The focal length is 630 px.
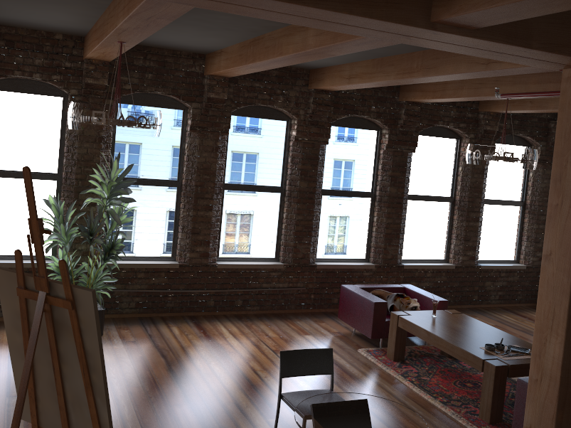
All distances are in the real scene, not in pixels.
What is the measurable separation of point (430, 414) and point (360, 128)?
14.9 feet

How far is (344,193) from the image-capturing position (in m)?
9.20

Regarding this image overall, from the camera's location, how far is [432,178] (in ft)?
32.1

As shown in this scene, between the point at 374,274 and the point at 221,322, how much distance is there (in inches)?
98.3

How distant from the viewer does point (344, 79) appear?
756 centimetres

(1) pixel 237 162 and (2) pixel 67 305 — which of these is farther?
(1) pixel 237 162

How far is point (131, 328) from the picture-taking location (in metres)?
7.63

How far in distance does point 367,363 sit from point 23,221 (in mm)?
4363

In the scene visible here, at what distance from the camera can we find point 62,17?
6.12 m

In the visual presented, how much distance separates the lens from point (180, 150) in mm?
8213

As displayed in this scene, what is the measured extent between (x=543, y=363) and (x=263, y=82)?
5122 mm

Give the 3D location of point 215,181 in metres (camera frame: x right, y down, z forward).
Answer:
(-0.92, -0.43, 8.26)

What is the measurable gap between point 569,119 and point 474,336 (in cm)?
289

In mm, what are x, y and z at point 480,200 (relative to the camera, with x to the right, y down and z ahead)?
(3101, -222, 9964)

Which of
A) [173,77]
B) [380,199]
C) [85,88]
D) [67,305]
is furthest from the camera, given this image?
[380,199]

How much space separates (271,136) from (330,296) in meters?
2.45

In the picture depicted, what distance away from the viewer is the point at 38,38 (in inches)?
282

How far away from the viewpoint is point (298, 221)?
346 inches

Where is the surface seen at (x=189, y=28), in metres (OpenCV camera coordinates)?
(-0.93, -1.81, 6.05)

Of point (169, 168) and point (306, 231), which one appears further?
point (306, 231)

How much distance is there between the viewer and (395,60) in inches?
257

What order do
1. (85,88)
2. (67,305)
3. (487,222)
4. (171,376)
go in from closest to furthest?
(67,305)
(171,376)
(85,88)
(487,222)

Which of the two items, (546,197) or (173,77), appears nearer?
(173,77)
